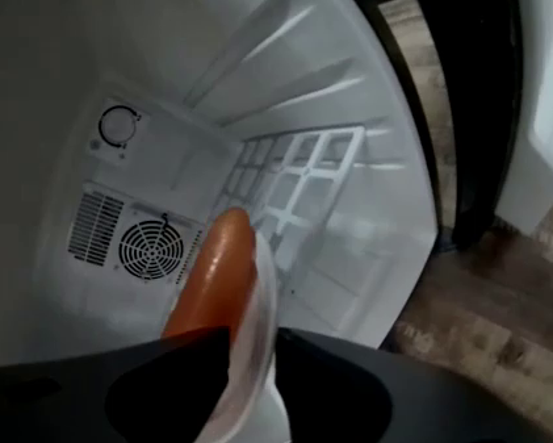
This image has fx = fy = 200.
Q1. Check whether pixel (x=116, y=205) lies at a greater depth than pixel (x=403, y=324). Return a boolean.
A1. False

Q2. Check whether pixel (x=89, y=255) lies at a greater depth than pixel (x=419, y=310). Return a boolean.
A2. False

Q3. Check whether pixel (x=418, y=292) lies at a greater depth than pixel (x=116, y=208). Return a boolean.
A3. True

